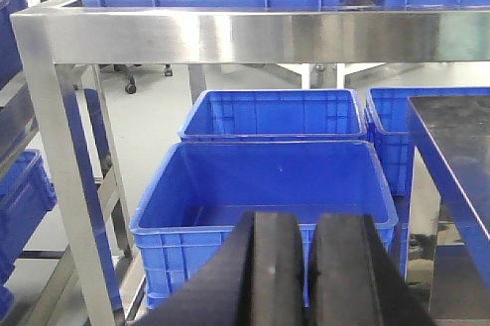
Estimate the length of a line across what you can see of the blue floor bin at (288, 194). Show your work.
Real size ≈ 42.9 cm
Edge pixels: (134, 233), (380, 172)
Size in pixels = √((380 − 134)² + (233 − 172)²) = 253 px
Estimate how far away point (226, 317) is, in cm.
7.5
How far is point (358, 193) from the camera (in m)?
1.066
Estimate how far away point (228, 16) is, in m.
0.536
